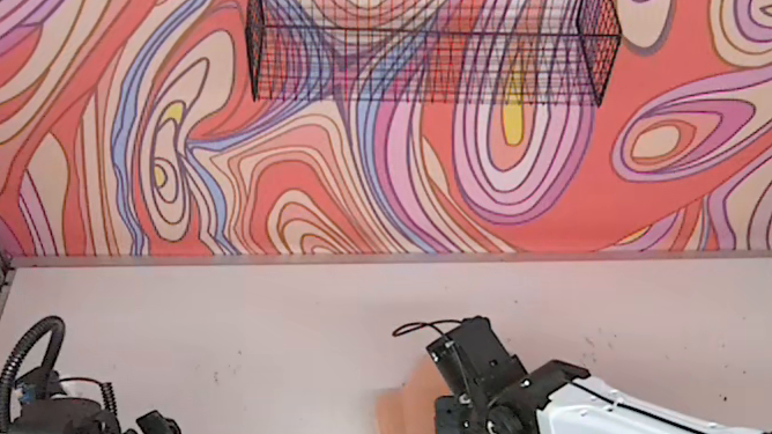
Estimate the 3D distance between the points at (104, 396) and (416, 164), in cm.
62.7
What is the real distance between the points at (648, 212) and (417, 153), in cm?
35.4
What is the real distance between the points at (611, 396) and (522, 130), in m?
0.56
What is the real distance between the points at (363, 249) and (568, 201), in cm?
30.6
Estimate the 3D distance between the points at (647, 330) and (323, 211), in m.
0.48
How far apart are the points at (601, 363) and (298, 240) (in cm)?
46.9
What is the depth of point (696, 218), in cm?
124.7
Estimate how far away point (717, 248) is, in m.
1.29
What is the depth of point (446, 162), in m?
1.16
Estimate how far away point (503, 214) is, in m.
1.23
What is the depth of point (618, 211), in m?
1.22
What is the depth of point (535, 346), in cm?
114.5
